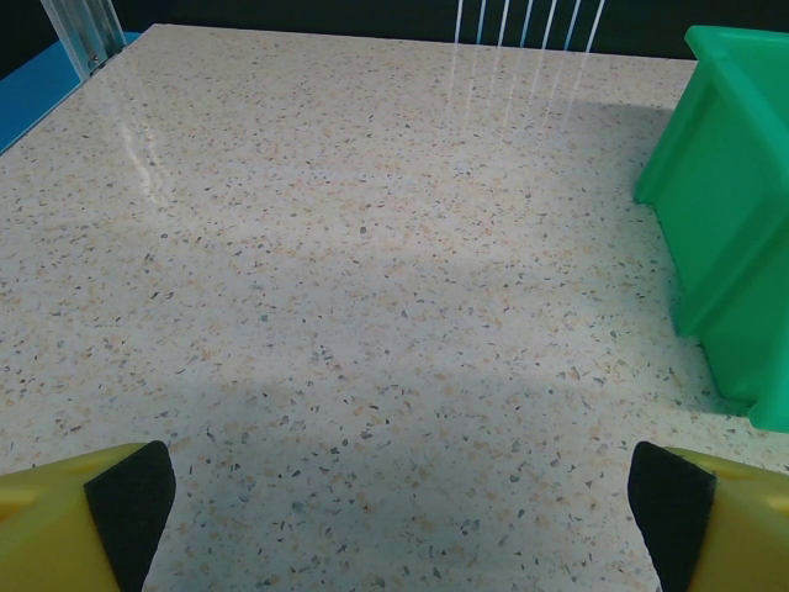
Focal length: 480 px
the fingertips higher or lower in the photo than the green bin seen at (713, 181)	lower
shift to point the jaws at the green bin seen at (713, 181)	13.2 cm right, 2.4 cm up
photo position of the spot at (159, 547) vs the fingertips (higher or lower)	lower
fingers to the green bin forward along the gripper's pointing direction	13.7 cm
